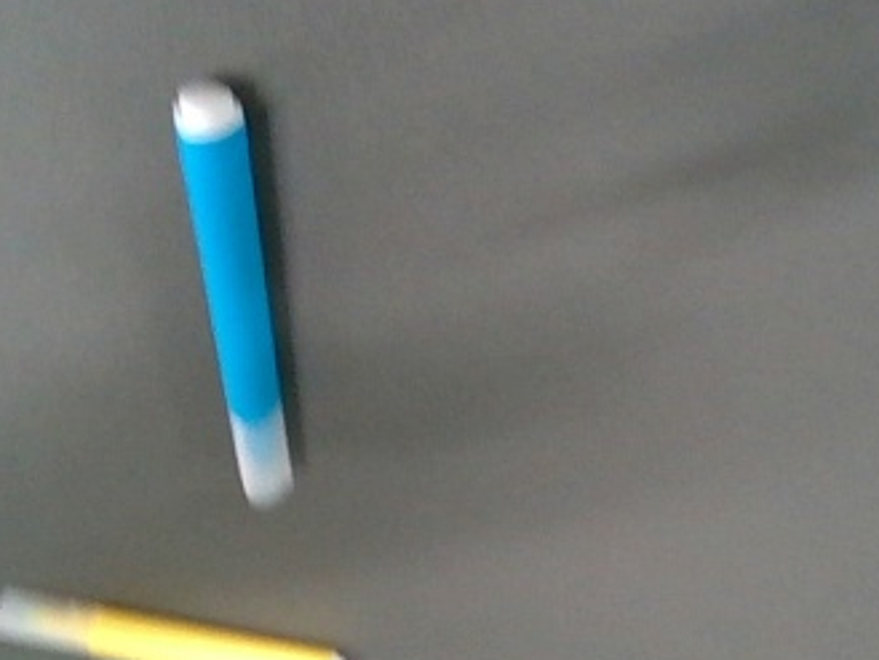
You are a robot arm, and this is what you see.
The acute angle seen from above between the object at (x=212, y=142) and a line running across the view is 90°.
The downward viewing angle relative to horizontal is 48°.
